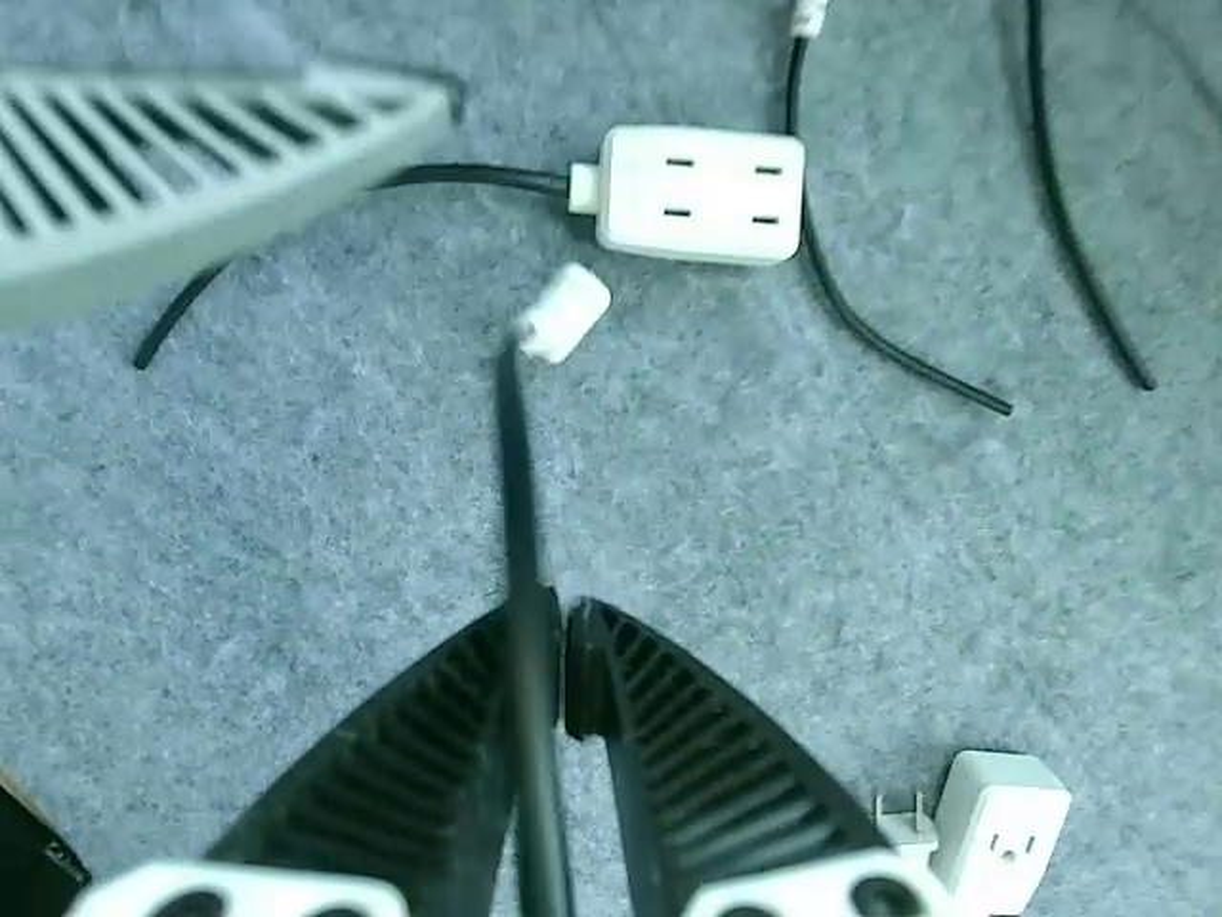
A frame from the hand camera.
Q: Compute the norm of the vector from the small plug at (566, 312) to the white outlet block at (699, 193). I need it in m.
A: approximately 0.044m
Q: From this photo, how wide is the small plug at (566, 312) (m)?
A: approximately 0.015m
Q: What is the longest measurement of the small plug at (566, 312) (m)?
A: approximately 0.027m
